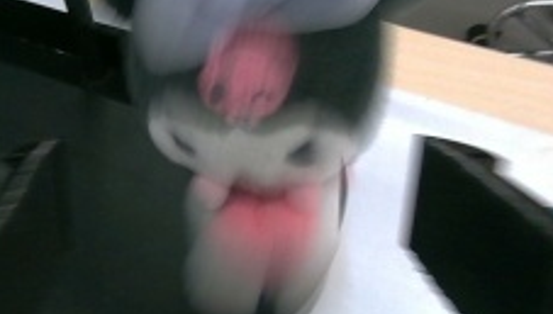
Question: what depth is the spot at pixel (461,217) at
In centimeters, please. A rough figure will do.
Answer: The spot at pixel (461,217) sits about 9 centimeters away.

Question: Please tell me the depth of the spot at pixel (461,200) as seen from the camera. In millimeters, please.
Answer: I'd say 94 millimeters.

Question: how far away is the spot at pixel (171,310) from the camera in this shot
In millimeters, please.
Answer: Around 206 millimeters.

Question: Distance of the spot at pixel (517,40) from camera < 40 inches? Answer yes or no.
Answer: No

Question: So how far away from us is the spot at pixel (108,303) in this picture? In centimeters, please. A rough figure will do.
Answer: About 20 centimeters.

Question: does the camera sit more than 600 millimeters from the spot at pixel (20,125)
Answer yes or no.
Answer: No

